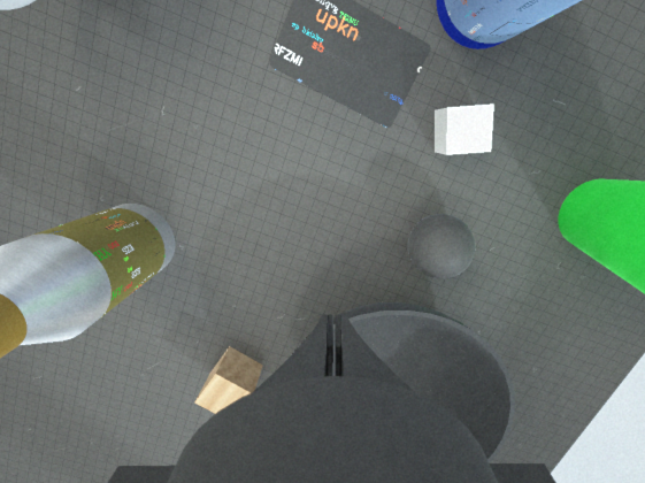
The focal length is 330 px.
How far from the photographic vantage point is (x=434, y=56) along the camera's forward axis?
0.198 m

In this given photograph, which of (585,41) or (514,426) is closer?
(585,41)

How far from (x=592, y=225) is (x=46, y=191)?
0.356 metres

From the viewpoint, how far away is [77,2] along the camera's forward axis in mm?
200

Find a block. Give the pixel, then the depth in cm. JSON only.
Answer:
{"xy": [229, 381], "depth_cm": 24.6}

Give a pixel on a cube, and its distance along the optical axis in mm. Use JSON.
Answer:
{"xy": [463, 129], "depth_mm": 186}

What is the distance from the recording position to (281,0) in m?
0.193

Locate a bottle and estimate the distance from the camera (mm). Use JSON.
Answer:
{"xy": [64, 278], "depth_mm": 159}

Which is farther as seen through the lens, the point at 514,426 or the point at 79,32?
the point at 514,426

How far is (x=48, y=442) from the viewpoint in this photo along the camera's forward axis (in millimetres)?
316

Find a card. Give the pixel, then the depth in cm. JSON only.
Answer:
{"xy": [347, 52], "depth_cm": 19.9}

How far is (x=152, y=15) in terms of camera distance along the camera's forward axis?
0.200 meters

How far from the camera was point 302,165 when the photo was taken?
224mm

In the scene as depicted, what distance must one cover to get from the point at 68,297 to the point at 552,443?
38.3cm

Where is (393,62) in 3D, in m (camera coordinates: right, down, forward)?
(0.045, -0.111, 0.199)

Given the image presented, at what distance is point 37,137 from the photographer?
0.228 metres

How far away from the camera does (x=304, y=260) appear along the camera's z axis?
246mm

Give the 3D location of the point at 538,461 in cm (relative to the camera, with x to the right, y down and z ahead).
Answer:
(20.0, 20.1, 29.9)

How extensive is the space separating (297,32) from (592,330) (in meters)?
0.308

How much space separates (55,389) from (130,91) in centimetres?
25.5
